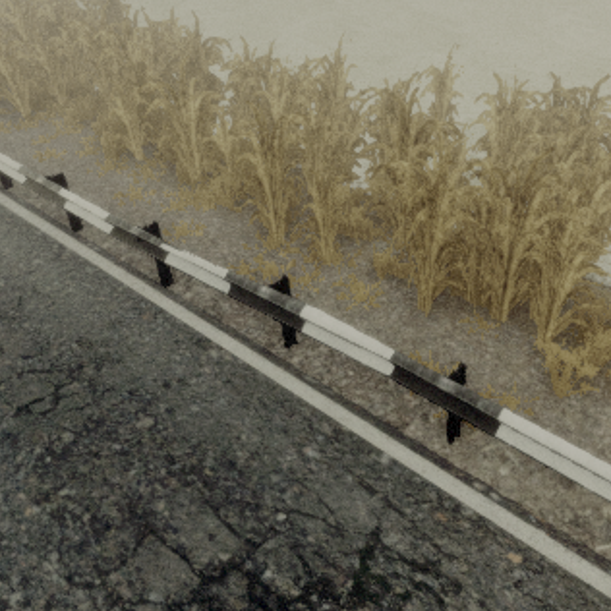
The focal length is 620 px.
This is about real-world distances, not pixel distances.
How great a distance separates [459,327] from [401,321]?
2.11 ft

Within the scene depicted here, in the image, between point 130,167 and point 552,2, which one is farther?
point 552,2

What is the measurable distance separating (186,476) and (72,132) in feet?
27.5

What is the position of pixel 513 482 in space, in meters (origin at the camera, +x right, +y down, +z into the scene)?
(1.77, 1.48, 5.18)

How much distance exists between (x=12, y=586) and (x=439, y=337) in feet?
14.3

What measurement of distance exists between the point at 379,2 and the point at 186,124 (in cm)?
1352

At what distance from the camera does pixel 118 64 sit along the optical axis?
34.7ft

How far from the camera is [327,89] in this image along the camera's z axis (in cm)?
1052

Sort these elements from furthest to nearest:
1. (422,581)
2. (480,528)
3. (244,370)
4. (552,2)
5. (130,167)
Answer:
(552,2), (130,167), (244,370), (480,528), (422,581)

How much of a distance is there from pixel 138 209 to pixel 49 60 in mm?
4975

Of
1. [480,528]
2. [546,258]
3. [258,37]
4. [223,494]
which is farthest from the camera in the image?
[258,37]

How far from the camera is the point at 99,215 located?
7.32m

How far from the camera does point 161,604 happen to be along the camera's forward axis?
4.51 m

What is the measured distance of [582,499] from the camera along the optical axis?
502 centimetres

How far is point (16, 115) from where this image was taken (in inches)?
489

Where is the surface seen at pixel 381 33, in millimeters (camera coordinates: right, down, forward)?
(2205, -7764, 17125)

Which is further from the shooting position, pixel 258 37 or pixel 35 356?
pixel 258 37

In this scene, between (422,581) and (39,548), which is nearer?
(422,581)

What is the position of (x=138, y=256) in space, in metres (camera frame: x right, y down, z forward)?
(-2.15, -0.67, 8.23)

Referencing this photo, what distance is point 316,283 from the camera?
756 centimetres

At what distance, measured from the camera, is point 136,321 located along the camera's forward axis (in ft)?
23.0

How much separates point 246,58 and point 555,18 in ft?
37.4

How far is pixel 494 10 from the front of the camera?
18.4 m
